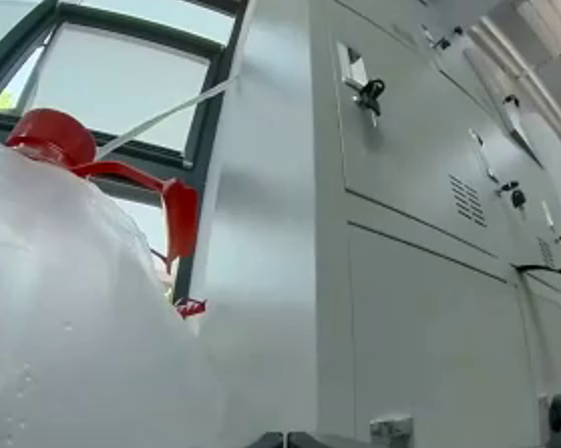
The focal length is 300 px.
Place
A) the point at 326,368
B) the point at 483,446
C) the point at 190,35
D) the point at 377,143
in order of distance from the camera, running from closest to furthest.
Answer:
the point at 326,368 → the point at 483,446 → the point at 377,143 → the point at 190,35

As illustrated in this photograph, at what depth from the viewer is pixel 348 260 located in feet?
0.715

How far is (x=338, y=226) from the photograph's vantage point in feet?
0.753

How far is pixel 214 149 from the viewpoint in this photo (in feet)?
3.536

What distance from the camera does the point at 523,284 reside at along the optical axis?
352 mm

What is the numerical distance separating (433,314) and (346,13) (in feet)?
1.653

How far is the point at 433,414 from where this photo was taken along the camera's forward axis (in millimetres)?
188

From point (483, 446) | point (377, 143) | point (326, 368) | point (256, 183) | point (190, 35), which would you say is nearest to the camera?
point (326, 368)

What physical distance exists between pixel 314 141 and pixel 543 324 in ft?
1.369

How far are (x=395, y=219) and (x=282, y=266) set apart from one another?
11.1 cm

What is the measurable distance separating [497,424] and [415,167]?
0.284m

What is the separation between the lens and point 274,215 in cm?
29.4

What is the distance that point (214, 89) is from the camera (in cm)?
86.9

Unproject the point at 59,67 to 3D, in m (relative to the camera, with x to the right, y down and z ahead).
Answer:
(-0.918, -0.706, 1.099)

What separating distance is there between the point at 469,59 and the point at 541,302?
0.845 metres

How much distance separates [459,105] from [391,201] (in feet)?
1.340

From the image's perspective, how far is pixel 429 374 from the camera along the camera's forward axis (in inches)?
8.01

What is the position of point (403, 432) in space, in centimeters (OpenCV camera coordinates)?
(8.6, 14.1, 16.8)

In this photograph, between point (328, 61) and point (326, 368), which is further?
point (328, 61)

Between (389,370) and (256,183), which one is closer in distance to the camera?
(389,370)

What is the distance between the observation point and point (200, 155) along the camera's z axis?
109.2cm

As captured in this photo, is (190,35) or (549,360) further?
(190,35)

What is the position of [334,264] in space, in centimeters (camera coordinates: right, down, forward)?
(3.8, 2.8, 21.0)
